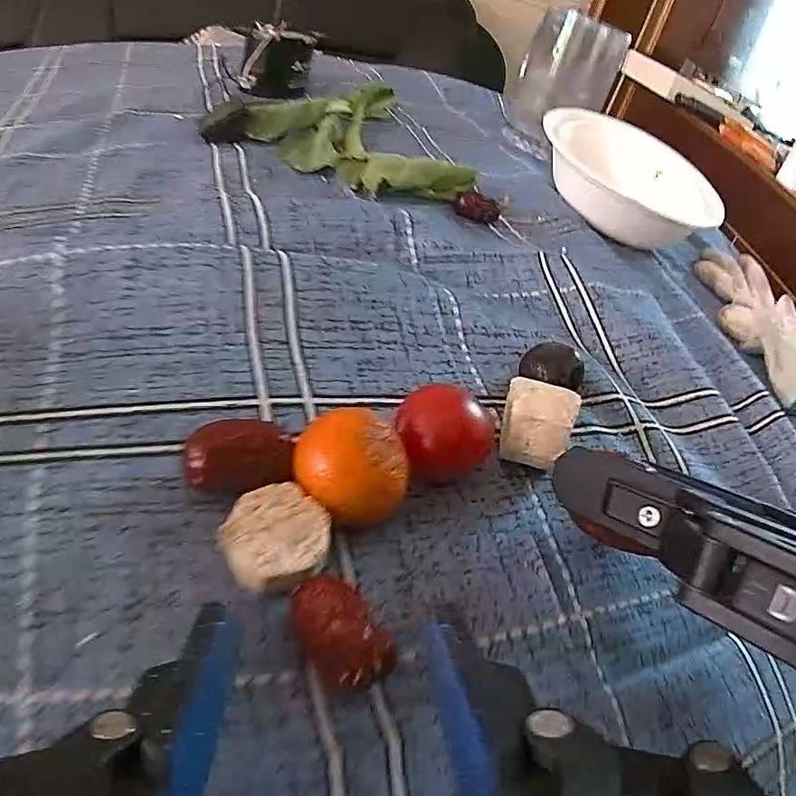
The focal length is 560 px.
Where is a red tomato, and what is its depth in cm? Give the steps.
Pixel: (442, 431)
Endpoints: (430, 383), (463, 477)
Apparent size = sqrt((463 - 430)**2 + (477 - 383)**2) = 100 px
Real size ~ 3.0 cm
Depth = focal length * real size / apparent size = 560 * 3.0 / 100 = 16.8 cm
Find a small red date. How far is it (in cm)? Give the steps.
Pixel: (340, 633)
Endpoints: (302, 582), (371, 683)
Apparent size = sqrt((371 - 302)**2 + (683 - 582)**2) = 122 px
Real size ~ 2.9 cm
Depth = focal length * real size / apparent size = 560 * 2.9 / 122 = 13.3 cm
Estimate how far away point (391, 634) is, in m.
0.141
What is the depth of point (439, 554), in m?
0.159
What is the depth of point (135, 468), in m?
0.155
